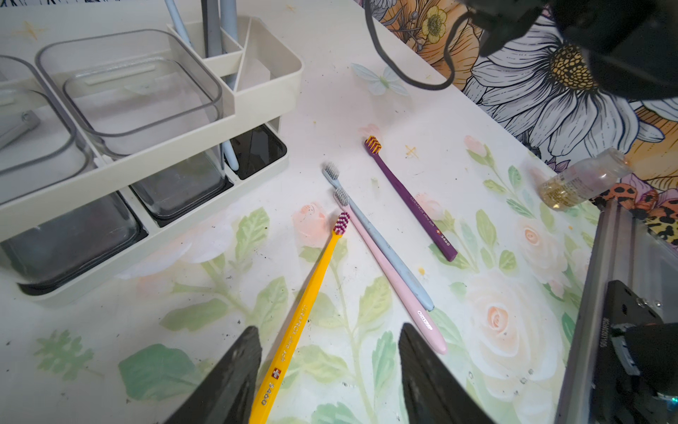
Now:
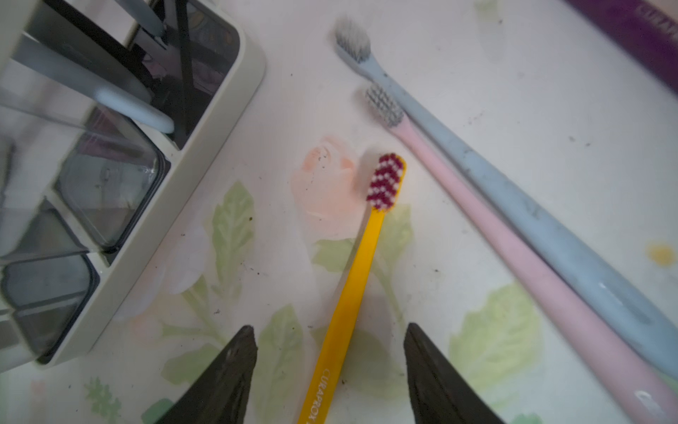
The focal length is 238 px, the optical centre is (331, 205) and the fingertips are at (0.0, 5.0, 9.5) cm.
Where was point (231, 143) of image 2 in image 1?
[261, 189]
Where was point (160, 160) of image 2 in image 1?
[224, 180]
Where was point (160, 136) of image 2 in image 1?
[229, 169]
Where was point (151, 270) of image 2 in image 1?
[174, 245]
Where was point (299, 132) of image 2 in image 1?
[300, 196]
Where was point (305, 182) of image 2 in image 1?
[300, 218]
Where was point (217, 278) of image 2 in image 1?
[234, 256]
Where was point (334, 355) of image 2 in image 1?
[308, 304]
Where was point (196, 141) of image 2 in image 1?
[251, 180]
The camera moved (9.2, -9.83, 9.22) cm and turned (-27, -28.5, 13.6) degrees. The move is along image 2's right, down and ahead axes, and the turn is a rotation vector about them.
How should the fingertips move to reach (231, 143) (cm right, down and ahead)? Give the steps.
Same point in image 1: (261, 189)
Lens distortion: small
Corrected for the turn = (261, 189) rotated by (27, 28.5, -13.6) degrees = (365, 69)
Disparity in x = 365 - 231 = 134 px
Pixels from centre = 365 - 331 = 34 px
Depth = (focal length * move right - pixels from centre * move ahead) / disparity = (238 * 9.2 - 34 * 9.22) / 134 = (2189.6 - 313.48) / 134 = 1876.12 / 134 = 14.0 cm
Right of the camera ≈ -5.9 cm
Down from the camera ≈ -3.4 cm
Offset = (right, down, depth) - fingertips = (-5.9, -3.4, 14.0) - (0.0, 5.0, 9.5) = (-5.9, -8.4, 4.5) cm
Would the fingertips close on that exact spot? no
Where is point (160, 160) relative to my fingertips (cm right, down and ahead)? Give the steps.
Same point in image 1: (224, 180)
Lens distortion: small
Corrected for the turn = (224, 180) rotated by (27, 28.5, -13.6) degrees = (327, 74)
Disparity in x = 327 - 160 = 167 px
Pixels from centre = 327 - 331 = -4 px
Depth = (focal length * move right - pixels from centre * move ahead) / disparity = (238 * 9.2 - (-4) * 9.22) / 167 = (2189.6 - (-36.88)) / 167 = 2226.48 / 167 = 13.3 cm
Right of the camera = (x - centre x) * depth / focal length = (160 - 331) * 13.3 / 238 = -9.6 cm
Down from the camera = (y - centre y) * depth / focal length = (160 - 205) * 13.3 / 238 = -2.5 cm
Offset = (right, down, depth) - fingertips = (-9.6, -2.5, 13.3) - (0.0, 5.0, 9.5) = (-9.6, -7.5, 3.8) cm
Would the fingertips close on that exact spot? no
